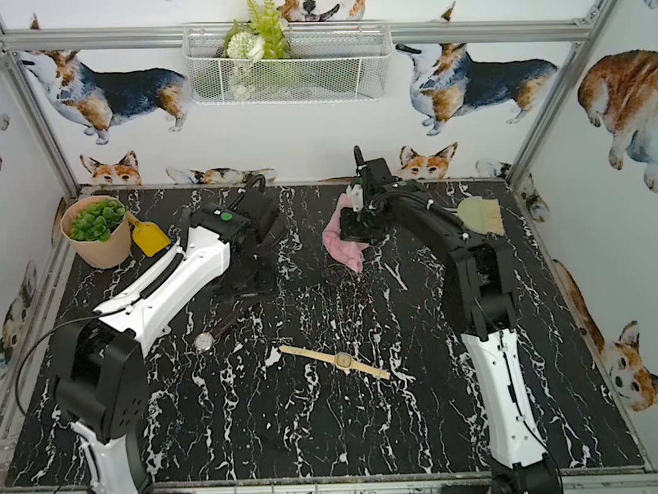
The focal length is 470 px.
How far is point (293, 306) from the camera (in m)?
1.01
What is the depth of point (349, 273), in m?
1.06
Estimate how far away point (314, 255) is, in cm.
109.8
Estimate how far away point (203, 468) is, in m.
0.81
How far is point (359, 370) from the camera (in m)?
0.91
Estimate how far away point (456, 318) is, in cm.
66.0
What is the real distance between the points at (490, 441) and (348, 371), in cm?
27.8
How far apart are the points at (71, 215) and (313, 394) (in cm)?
64.7
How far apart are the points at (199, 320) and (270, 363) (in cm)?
17.8
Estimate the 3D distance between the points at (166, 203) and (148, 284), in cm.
71.8
